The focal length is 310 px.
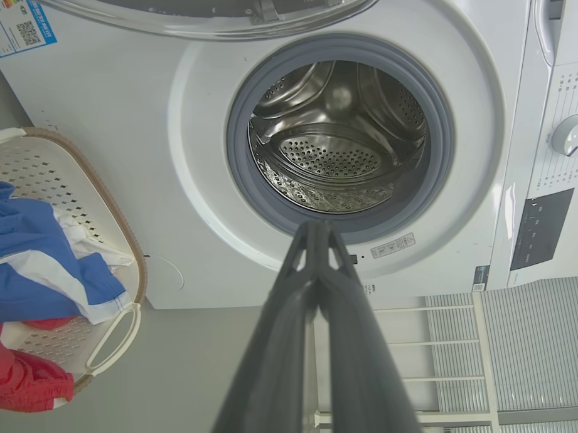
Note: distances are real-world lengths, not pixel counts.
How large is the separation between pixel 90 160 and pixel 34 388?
330 millimetres

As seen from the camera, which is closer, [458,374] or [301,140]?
[301,140]

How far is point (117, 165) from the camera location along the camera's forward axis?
52.1 cm

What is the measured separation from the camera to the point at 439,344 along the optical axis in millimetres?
1700

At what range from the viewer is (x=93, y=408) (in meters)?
0.595

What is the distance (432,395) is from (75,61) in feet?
6.802

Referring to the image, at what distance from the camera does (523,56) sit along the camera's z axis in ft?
1.090

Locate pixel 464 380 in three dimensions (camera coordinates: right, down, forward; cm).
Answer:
(98.9, 94.4, 163.4)

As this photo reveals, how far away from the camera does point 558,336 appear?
57.62 inches

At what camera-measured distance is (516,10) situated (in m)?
0.307

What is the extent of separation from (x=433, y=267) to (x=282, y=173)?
32.1 centimetres

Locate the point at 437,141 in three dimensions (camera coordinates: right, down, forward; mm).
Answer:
(215, -109, 424)

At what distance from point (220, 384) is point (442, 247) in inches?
32.62

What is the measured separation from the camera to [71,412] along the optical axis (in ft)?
1.823

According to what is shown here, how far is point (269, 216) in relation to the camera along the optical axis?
551 millimetres

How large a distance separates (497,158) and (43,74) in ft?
2.162

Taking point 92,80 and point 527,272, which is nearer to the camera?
point 92,80

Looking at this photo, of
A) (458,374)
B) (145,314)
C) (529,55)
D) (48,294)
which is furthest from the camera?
(458,374)

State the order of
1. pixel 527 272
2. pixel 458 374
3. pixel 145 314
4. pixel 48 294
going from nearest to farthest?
1. pixel 48 294
2. pixel 527 272
3. pixel 145 314
4. pixel 458 374

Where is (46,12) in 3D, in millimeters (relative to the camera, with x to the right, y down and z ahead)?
(-310, -261, 407)

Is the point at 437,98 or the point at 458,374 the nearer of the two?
the point at 437,98

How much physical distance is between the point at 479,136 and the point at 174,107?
437mm

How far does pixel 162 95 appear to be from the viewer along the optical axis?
44.2 cm
